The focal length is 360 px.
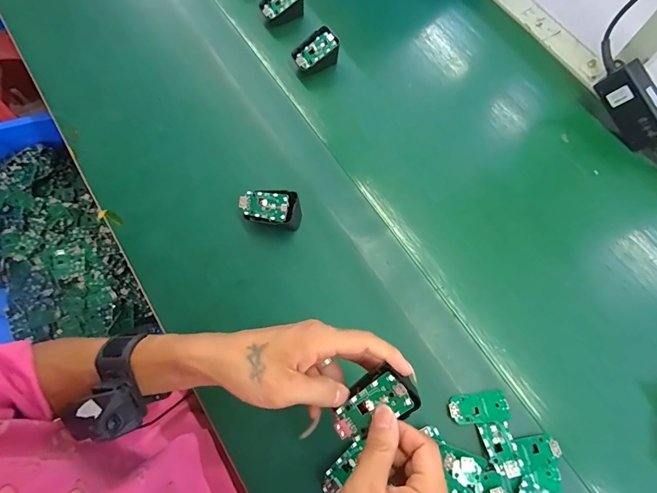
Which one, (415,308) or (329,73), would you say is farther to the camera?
(329,73)

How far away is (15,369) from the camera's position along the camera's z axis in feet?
1.02

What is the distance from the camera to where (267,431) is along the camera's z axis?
41.3 cm

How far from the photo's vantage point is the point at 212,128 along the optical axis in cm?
54.6

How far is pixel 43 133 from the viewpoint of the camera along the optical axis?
2.856ft

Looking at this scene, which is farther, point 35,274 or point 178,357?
point 35,274

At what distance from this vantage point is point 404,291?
44.8 centimetres

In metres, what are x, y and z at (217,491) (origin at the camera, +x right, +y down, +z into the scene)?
(-0.123, 0.274, 0.407)

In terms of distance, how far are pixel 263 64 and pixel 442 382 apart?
0.52 meters

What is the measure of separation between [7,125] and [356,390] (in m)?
0.99

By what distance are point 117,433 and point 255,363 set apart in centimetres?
11.3

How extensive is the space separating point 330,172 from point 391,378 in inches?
11.83

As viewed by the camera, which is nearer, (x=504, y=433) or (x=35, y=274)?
(x=504, y=433)

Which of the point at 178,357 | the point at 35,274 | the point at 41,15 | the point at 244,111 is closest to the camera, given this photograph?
the point at 178,357

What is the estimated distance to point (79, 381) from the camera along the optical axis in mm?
316

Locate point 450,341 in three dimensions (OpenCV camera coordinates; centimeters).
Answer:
(14.3, 11.1, 41.7)

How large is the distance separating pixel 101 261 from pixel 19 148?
0.34 m

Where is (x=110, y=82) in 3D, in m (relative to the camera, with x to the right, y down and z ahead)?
(-0.323, -0.243, 0.565)

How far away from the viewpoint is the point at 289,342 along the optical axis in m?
0.28

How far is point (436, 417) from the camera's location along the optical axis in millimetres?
393

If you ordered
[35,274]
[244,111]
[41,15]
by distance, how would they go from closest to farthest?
[244,111] → [41,15] → [35,274]

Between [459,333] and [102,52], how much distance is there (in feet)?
2.25

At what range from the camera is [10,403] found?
1.000 ft
